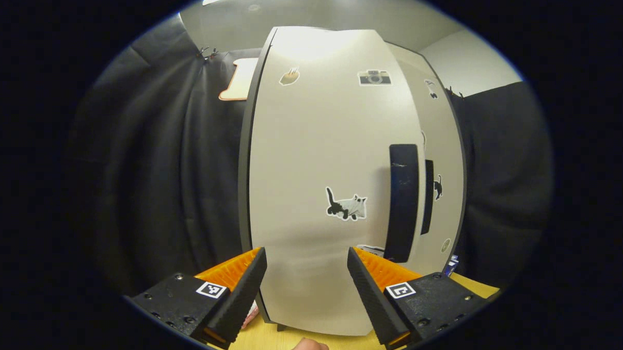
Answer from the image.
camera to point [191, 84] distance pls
roughly 50.8 cm
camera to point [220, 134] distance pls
roughly 59.3 cm
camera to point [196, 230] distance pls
roughly 52.9 cm
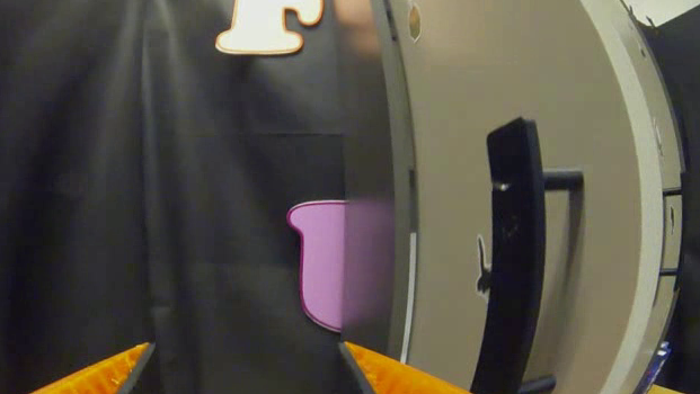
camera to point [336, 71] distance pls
roughly 69.5 cm
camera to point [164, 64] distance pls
roughly 63.0 cm
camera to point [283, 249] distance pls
roughly 69.3 cm
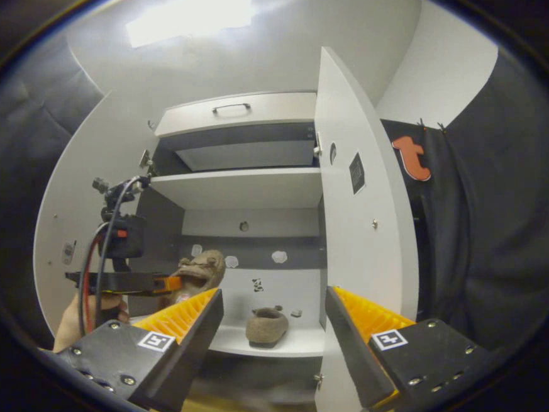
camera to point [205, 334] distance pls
roughly 9.3 cm
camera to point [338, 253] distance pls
roughly 28.1 cm
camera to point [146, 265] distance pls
roughly 46.6 cm
